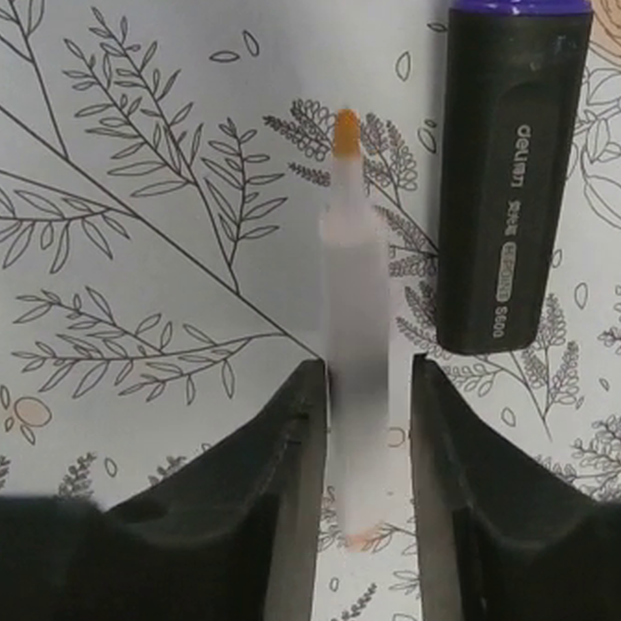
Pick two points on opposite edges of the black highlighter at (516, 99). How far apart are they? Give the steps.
Physical size ≈ 2.5 cm
Endpoints: (446, 91), (576, 107)
Apparent size = √((576 - 446)² + (107 - 91)²) = 131 px
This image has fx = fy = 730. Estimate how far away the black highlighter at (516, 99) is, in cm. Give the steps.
Distance = focal length · physical size / apparent size = 730 · 2.5 / 131 = 13.9 cm
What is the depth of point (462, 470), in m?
0.088
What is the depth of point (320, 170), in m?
0.148
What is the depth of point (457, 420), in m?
0.107
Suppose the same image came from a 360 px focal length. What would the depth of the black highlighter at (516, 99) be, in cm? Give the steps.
Distance = focal length · physical size / apparent size = 360 · 2.5 / 131 = 6.9 cm
